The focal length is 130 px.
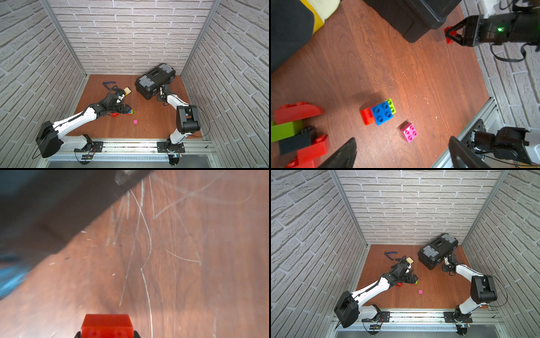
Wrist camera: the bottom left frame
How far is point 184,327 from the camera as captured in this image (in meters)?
0.17

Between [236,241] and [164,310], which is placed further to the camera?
[236,241]

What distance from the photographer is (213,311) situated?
0.578 feet

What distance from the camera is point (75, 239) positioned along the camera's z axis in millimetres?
141

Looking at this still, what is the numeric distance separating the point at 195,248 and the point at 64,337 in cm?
17.7

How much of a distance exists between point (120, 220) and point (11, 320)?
0.516 feet

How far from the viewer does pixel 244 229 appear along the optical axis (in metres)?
0.20

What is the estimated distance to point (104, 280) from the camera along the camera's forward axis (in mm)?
146

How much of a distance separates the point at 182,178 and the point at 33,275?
20.2 centimetres

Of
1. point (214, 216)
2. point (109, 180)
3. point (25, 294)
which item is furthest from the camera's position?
point (214, 216)

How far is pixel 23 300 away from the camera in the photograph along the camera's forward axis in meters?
0.12

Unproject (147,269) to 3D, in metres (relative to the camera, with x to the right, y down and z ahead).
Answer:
(0.014, 0.018, 0.160)

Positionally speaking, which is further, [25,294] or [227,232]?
[227,232]

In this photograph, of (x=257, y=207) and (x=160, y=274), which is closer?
(x=160, y=274)

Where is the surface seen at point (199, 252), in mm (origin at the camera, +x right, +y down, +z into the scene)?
(74, 0, 178)

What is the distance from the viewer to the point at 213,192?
0.19m

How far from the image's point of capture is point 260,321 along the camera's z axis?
0.19 m

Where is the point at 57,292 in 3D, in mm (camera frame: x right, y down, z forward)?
(-84, 39, 131)

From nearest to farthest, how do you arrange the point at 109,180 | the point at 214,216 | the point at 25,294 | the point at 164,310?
the point at 109,180 → the point at 25,294 → the point at 164,310 → the point at 214,216

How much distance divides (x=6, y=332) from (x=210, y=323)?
0.23m

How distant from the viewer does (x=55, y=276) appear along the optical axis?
0.13m

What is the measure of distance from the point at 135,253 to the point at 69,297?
0.286 feet
